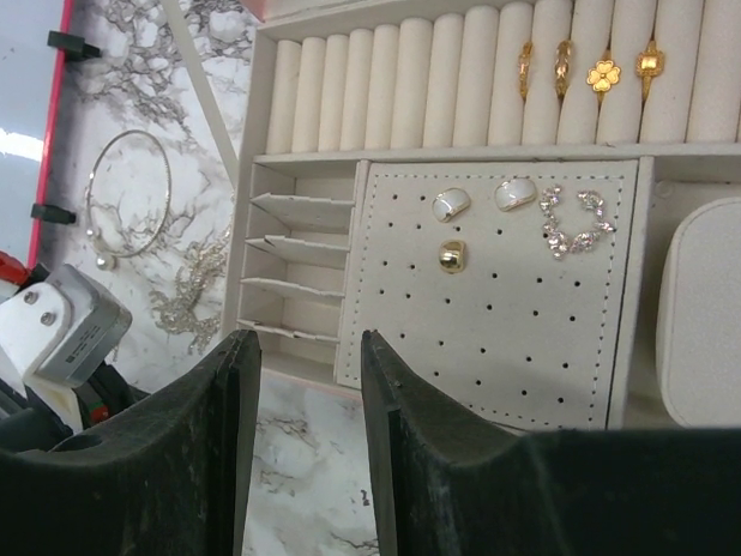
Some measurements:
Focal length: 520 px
Input: Viewing this image upside down (turned, not mirrored), which side of the crystal earring at <582, 241> is the gold stud at <451, 255> on, left or right?
Output: right
Input: Is it wrong to say that the crystal earring at <582, 241> sits right of the gold stud at <451, 255> from the camera's point of view?
Output: no
